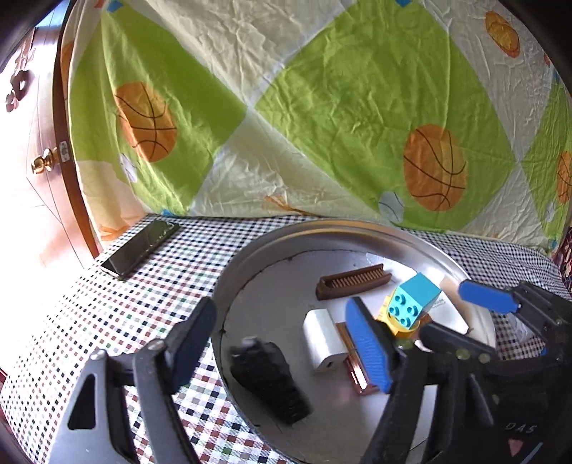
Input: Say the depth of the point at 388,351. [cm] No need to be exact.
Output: 7 cm.
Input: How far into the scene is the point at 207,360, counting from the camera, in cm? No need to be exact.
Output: 18 cm.
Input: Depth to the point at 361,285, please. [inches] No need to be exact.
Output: 9 in.
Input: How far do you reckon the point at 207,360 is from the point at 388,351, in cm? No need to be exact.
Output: 17 cm.
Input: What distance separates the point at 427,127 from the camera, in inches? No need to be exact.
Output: 10 in.
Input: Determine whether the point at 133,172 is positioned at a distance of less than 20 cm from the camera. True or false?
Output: False.
